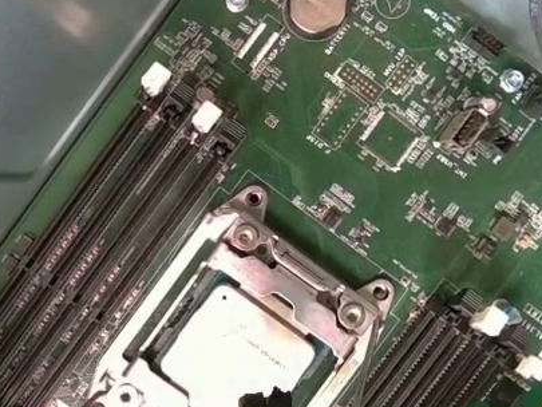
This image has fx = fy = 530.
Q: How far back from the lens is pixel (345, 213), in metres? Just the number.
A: 0.191
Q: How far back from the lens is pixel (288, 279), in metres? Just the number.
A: 0.183
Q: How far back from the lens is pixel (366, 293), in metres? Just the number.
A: 0.192
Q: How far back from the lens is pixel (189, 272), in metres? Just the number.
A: 0.186
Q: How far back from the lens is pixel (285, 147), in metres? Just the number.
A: 0.188
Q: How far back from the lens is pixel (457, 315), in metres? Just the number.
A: 0.180
